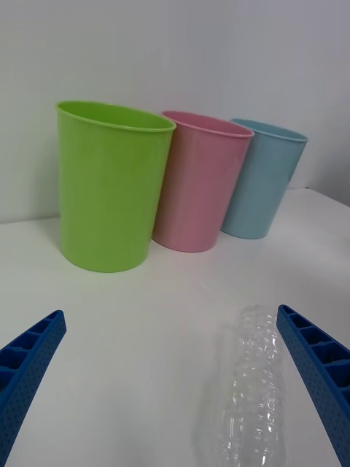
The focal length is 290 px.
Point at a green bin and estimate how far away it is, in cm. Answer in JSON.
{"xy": [109, 185], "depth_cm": 37.4}
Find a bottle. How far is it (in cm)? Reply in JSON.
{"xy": [251, 394], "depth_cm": 29.1}
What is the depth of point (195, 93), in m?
0.592
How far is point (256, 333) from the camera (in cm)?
33.9
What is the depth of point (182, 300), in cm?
42.8
